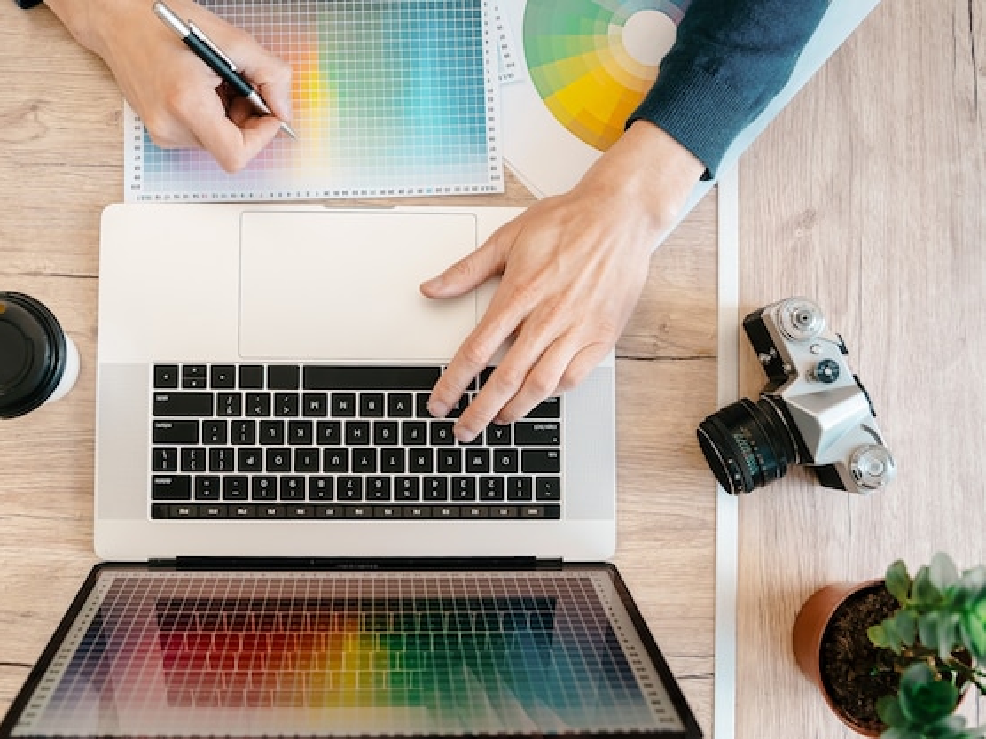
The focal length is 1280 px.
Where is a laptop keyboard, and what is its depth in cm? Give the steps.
Location: (339, 449)
Edges: (151, 431), (559, 463)
Size in pixels = sqrt((559 - 151)^2 + (463 - 431)^2) = 409 px
Physical size ≈ 27.5 cm
Depth = focal length * physical size / size in pixels = 1280 * 27.5 / 409 = 86.1 cm
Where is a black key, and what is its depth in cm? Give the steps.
Location: (369, 378)
Edges: (304, 378), (437, 378)
Size in pixels = 437 - 304 = 133 px
Physical size ≈ 9.0 cm
Depth = focal length * physical size / size in pixels = 1280 * 9.0 / 133 = 86.6 cm
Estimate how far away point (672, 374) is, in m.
0.905
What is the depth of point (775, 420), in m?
0.858
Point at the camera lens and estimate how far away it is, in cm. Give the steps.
Location: (747, 445)
Edges: (697, 440), (795, 447)
Size in pixels = sqrt((795 - 697)^2 + (447 - 440)^2) = 98 px
Physical size ≈ 6.6 cm
Depth = focal length * physical size / size in pixels = 1280 * 6.6 / 98 = 86.2 cm
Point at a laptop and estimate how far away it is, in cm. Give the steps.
Location: (288, 378)
Edges: (100, 325), (614, 488)
Size in pixels = sqrt((614 - 100)^2 + (488 - 325)^2) = 539 px
Physical size ≈ 36.5 cm
Depth = focal length * physical size / size in pixels = 1280 * 36.5 / 539 = 86.7 cm
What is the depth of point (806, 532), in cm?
90.1
